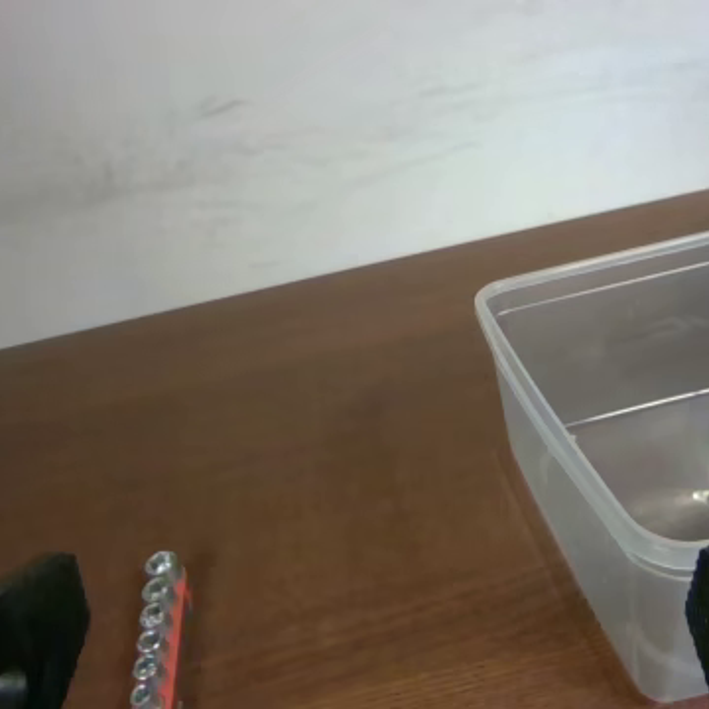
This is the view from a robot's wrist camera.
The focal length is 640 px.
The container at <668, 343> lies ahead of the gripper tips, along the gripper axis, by 25.1cm.
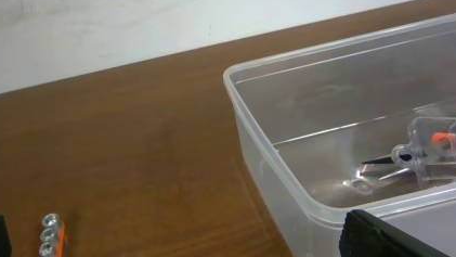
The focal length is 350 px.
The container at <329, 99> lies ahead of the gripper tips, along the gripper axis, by 25.1cm.
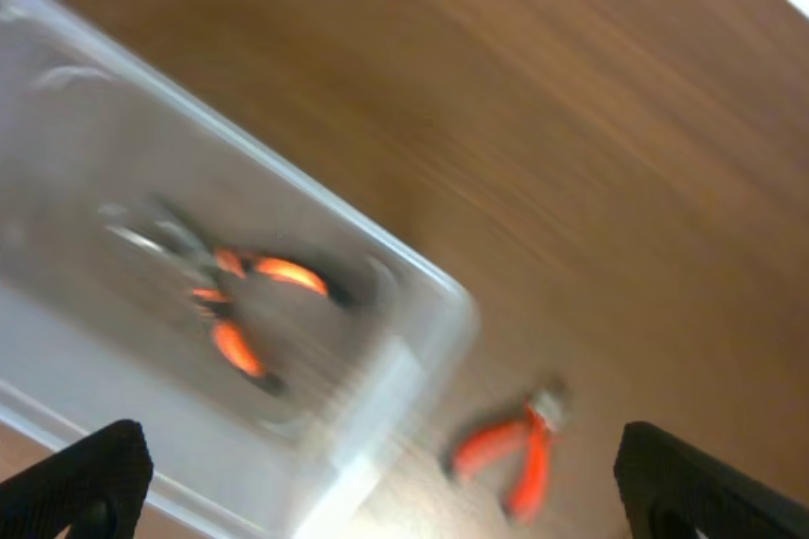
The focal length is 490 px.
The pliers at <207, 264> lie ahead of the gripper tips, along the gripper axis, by 23.6cm.
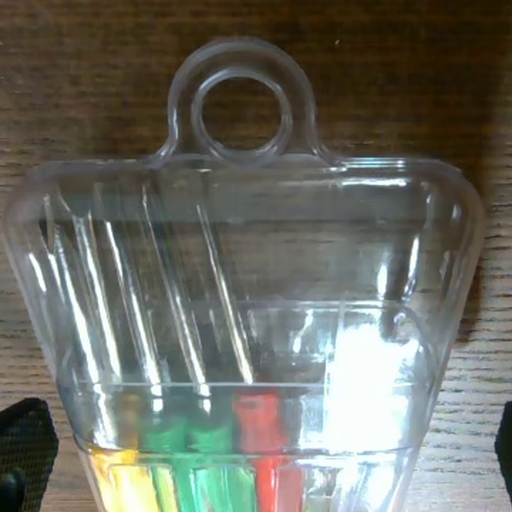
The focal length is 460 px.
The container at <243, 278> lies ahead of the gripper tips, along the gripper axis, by 0.9cm.
